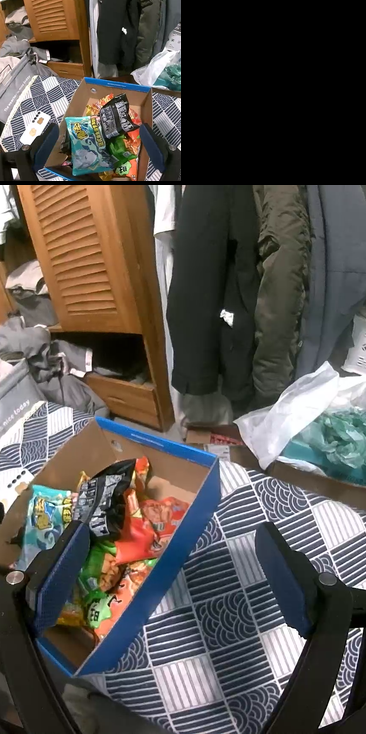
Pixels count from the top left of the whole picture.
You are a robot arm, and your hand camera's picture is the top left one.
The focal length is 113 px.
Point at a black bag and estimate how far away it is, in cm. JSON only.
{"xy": [117, 116], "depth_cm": 25.8}
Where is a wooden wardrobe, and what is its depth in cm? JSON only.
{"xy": [47, 3], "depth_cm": 47.2}
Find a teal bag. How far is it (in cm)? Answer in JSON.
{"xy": [86, 144], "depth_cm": 25.2}
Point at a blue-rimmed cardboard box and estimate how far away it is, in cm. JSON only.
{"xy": [118, 86], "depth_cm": 35.8}
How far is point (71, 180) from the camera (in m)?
0.179
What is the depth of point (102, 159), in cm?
22.9
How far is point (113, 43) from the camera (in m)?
0.537
